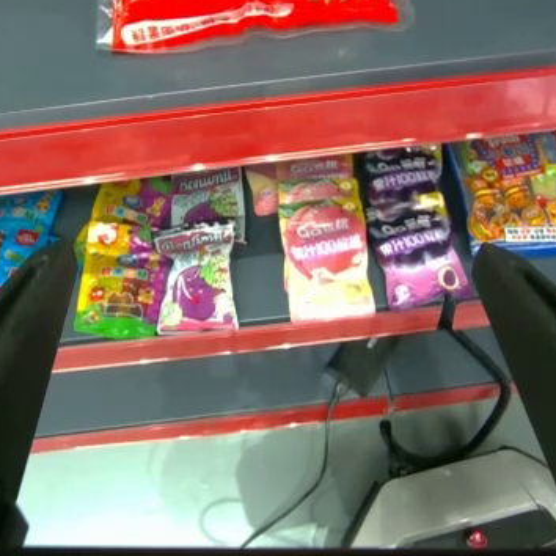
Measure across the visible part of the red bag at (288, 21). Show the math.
Real size ≈ 18.3 cm
Edge pixels: (107, 21), (401, 21)
Apparent size = 401 - 107 = 294 px
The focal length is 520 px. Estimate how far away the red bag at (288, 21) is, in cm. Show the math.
Distance = focal length × real size / apparent size = 520 × 18.3 / 294 = 32.4 cm
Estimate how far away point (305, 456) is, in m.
1.071
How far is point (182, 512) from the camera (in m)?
1.059
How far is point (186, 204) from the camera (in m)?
0.749
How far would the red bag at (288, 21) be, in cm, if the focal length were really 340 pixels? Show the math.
Distance = focal length × real size / apparent size = 340 × 18.3 / 294 = 21.2 cm
